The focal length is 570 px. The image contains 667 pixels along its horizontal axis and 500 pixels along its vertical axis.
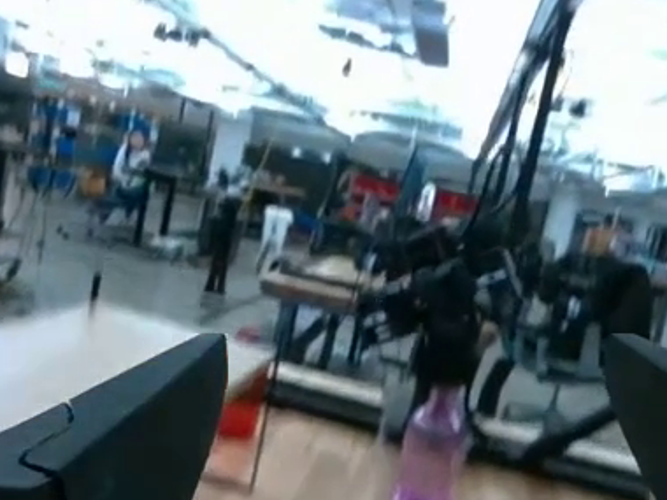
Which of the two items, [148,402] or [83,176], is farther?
[83,176]

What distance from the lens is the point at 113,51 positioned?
514.4 centimetres

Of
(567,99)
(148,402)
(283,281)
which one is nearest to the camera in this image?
(148,402)

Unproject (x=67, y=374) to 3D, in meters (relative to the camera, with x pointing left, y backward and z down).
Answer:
(0.183, -0.402, 0.086)

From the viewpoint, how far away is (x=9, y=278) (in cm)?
403.9

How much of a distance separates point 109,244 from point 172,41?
1973 mm

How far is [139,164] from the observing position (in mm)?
5302

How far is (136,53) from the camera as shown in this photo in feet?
17.08

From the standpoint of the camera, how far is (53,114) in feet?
16.85

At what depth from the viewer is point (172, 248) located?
5.44 meters

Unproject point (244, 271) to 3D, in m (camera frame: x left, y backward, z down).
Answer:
(0.819, -5.395, 0.200)

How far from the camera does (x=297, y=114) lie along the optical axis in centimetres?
516.0

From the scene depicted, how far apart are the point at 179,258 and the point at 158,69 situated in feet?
5.68

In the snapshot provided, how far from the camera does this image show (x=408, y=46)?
4.95m

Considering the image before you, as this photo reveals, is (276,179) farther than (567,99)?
Yes

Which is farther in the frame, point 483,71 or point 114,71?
point 114,71

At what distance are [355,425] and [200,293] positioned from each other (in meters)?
4.01

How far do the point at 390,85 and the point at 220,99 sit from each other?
1.56 meters

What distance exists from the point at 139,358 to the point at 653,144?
15.367ft

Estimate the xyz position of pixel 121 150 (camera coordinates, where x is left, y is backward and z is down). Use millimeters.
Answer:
(1896, -5268, -900)

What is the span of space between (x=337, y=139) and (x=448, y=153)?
98.0 cm

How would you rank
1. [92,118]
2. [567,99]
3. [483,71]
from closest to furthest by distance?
1. [567,99]
2. [483,71]
3. [92,118]

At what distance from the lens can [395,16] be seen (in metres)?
4.88
